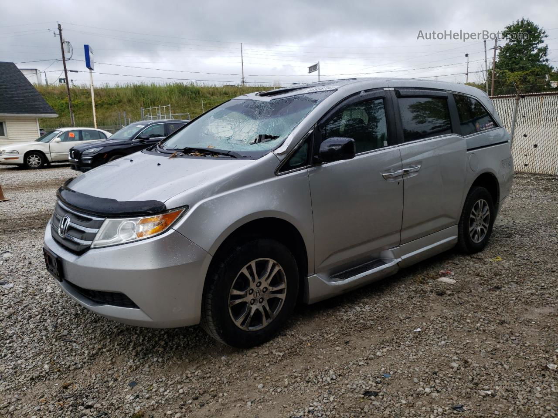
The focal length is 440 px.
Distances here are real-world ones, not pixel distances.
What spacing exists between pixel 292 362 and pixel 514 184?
29.7 feet

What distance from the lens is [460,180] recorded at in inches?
173

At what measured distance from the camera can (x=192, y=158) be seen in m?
3.32

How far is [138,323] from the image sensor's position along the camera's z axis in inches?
105

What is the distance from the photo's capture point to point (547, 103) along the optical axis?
425 inches

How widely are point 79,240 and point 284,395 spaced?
62.3 inches

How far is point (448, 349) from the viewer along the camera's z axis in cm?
296

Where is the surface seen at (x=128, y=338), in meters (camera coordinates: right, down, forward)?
(-1.12, 0.96, 3.24)

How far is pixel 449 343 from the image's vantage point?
304 cm

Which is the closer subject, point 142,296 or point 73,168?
point 142,296

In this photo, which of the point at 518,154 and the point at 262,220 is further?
the point at 518,154

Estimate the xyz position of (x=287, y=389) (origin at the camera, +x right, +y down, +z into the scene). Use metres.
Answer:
(0.05, 1.07, 2.59)

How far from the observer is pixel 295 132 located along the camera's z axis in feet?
10.5

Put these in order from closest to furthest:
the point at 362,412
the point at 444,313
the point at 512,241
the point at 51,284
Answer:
the point at 362,412
the point at 444,313
the point at 51,284
the point at 512,241

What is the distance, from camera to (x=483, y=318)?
11.2 feet

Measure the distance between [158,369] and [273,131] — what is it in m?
1.87

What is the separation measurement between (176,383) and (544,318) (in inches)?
109

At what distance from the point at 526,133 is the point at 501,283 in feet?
28.8

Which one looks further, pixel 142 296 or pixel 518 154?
pixel 518 154

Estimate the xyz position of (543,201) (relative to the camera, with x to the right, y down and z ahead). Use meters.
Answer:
(4.83, -0.13, 7.98)

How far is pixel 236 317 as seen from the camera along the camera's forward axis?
2906 mm

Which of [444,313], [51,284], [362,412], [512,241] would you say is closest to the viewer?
[362,412]

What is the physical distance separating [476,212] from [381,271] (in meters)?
1.74
